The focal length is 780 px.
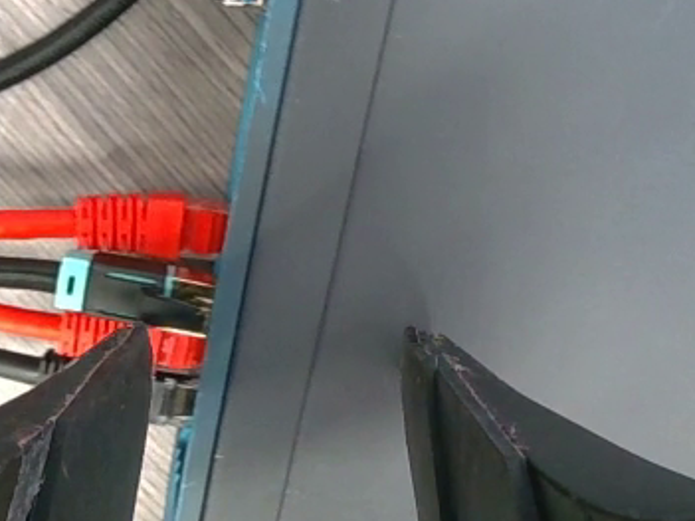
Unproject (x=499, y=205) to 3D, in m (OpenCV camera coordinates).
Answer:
(0.028, -0.010, 0.148)

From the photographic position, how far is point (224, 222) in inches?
6.38

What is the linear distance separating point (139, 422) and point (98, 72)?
0.260ft

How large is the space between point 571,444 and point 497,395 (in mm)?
19

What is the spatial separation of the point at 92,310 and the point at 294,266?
43 mm

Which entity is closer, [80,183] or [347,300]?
[347,300]

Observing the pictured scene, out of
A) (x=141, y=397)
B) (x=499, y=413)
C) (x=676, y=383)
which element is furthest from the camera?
(x=676, y=383)

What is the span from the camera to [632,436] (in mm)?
169

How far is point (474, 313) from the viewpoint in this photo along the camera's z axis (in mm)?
153

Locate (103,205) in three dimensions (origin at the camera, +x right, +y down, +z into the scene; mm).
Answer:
(-50, -11, 154)

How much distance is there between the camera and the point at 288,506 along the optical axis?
0.158 metres

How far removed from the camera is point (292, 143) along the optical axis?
0.137 metres

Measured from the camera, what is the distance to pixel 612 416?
167mm

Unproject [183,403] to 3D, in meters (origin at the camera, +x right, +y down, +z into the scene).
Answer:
(-0.037, 0.032, 0.172)

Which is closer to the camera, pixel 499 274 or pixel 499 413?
pixel 499 413

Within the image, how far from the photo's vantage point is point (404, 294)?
0.149 meters

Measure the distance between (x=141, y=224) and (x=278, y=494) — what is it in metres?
0.061

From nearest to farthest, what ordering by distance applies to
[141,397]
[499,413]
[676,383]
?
[499,413]
[141,397]
[676,383]

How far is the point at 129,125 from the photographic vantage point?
6.76 inches

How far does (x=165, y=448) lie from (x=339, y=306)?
0.078 metres

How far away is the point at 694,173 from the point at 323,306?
0.250ft

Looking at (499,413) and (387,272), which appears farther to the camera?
(387,272)

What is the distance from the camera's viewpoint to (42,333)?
162 millimetres
